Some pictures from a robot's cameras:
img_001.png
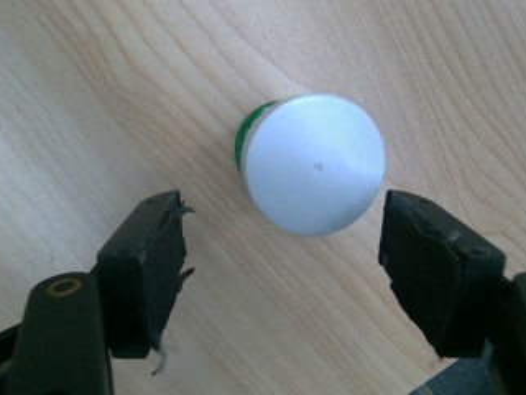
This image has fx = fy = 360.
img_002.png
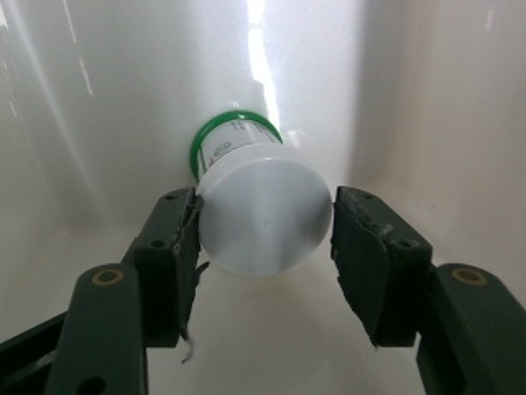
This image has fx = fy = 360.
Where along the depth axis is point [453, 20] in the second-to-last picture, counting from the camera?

Around 150 mm.

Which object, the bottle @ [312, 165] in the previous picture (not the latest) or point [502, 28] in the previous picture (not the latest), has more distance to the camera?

Point [502, 28] in the previous picture (not the latest), by depth.

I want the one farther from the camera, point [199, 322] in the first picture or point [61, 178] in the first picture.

My answer is point [199, 322] in the first picture.

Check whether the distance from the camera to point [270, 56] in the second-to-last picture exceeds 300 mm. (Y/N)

N.

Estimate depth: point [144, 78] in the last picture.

135 mm from the camera.

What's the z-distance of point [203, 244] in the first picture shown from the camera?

The depth is 157 mm.

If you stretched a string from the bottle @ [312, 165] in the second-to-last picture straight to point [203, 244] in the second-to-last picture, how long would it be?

roughly 76 mm

